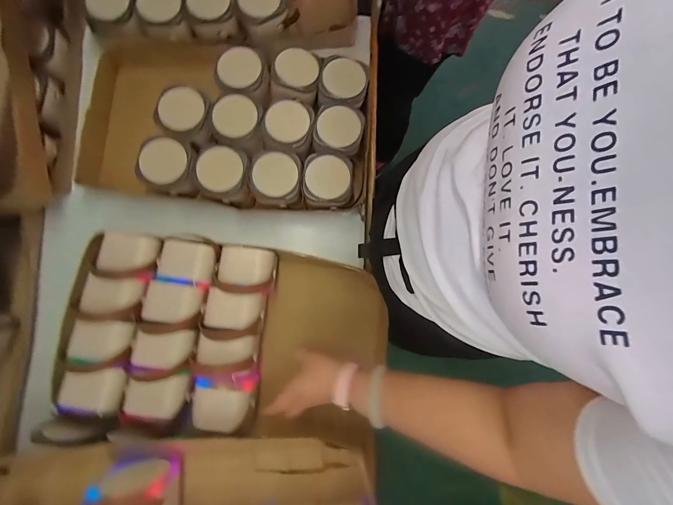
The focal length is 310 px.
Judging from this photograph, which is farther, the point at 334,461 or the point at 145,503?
the point at 334,461

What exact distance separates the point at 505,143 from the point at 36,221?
689mm

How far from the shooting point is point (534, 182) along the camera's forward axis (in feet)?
0.64

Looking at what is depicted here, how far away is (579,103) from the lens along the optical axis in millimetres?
181

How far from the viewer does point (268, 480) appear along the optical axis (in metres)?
0.45

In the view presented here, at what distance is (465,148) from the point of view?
0.32 meters

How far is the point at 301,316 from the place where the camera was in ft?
1.97

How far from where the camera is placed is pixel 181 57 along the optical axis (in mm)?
614

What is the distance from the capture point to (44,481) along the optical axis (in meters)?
0.42

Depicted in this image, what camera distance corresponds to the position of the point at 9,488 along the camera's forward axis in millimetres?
428

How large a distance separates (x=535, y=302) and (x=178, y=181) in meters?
0.56

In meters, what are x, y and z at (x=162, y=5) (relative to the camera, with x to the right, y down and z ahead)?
(-0.309, -0.437, 0.551)

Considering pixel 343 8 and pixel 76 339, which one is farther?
pixel 343 8

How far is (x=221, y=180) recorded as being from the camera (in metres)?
0.54

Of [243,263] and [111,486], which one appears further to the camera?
[243,263]

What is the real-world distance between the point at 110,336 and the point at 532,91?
23.80 inches

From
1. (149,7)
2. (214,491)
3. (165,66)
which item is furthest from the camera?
(165,66)

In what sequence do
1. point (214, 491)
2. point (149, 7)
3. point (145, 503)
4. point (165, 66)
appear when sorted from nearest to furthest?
point (145, 503)
point (214, 491)
point (149, 7)
point (165, 66)

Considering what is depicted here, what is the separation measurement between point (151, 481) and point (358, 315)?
15.34 inches

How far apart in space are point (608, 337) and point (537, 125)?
0.13 m

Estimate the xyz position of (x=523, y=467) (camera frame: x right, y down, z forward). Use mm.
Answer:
(175, 200, 290)

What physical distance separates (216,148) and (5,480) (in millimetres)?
566

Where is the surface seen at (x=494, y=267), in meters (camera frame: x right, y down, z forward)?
(0.111, 0.010, 0.217)
